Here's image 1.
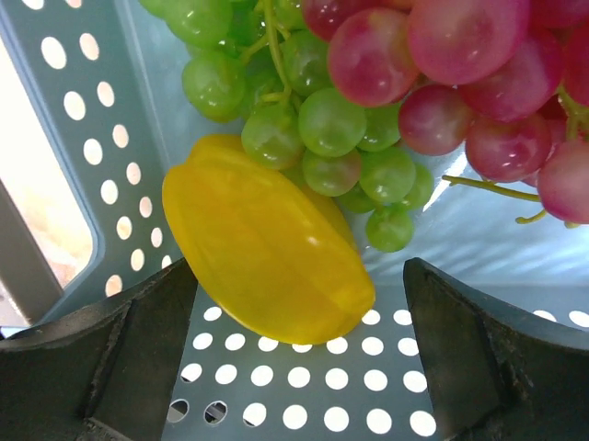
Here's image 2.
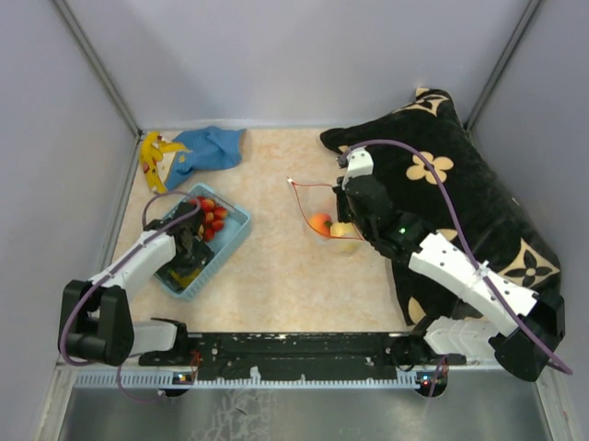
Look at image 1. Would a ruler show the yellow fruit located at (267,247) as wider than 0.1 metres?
no

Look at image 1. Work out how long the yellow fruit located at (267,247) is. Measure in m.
Around 0.087 metres, longest side.

